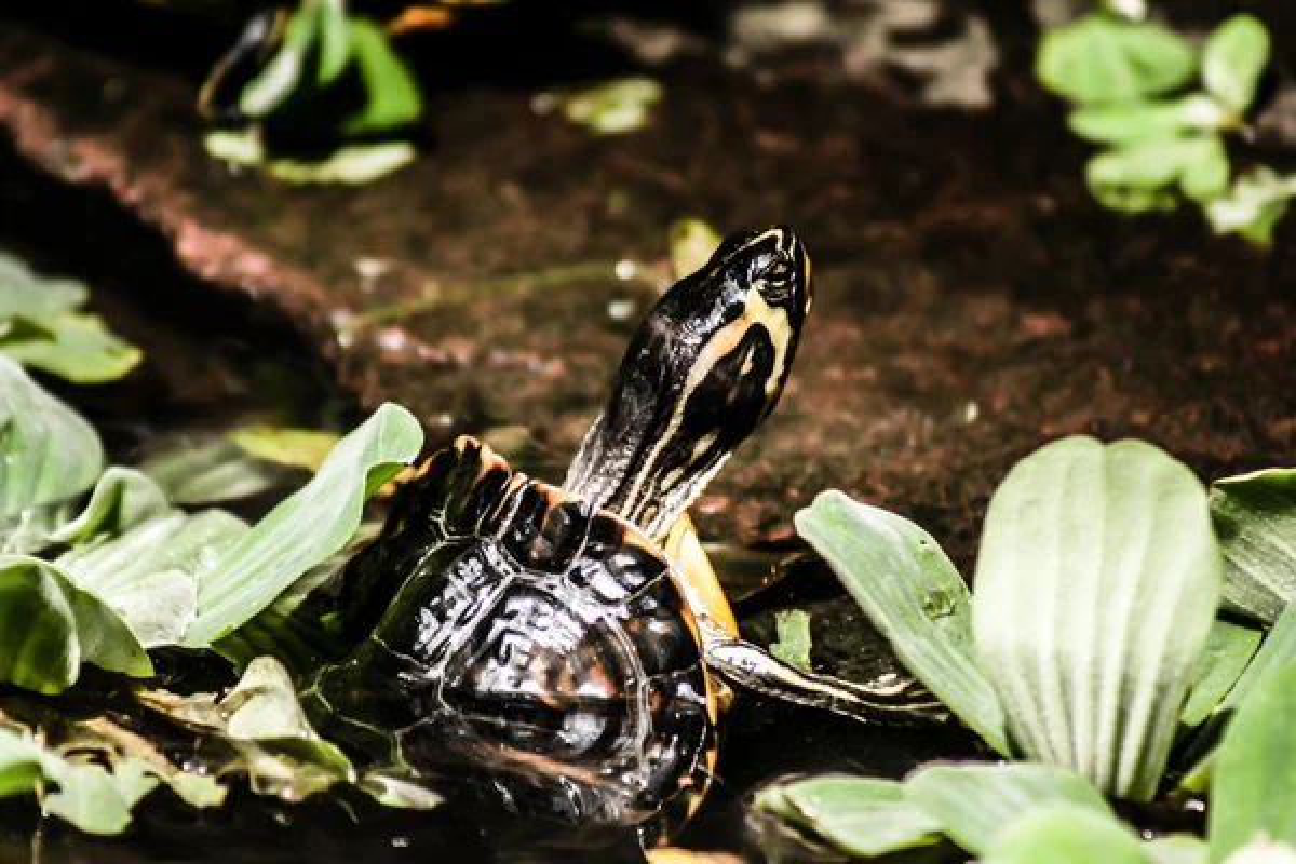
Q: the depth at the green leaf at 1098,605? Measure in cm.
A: ~53.4 centimetres.
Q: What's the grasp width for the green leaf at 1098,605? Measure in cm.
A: ~5.5 centimetres.
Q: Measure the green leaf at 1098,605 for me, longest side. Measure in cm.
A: ~8.0 centimetres.
